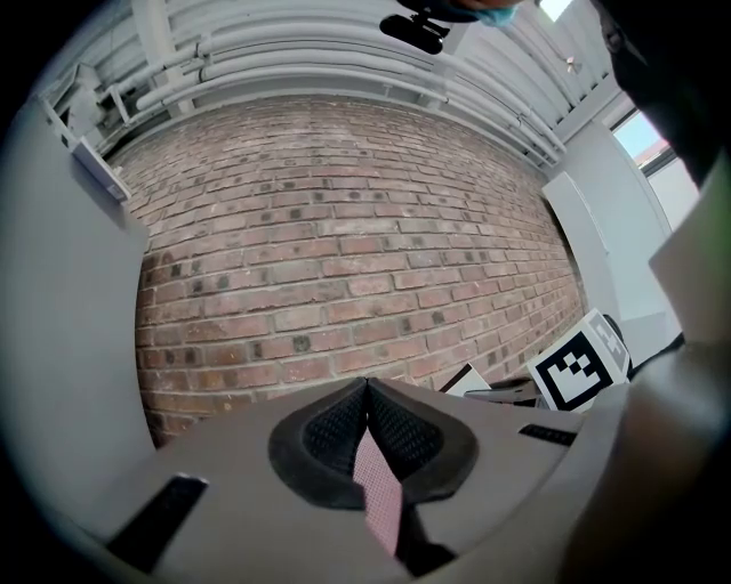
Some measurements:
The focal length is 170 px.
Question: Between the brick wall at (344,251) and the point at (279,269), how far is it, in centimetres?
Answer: 17.3

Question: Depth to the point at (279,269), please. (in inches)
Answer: 15.8

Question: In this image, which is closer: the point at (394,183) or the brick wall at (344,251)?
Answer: brick wall at (344,251)

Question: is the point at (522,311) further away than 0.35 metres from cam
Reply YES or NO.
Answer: YES

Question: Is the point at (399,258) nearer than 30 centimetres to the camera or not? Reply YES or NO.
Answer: NO

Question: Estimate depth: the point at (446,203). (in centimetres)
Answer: 59.0

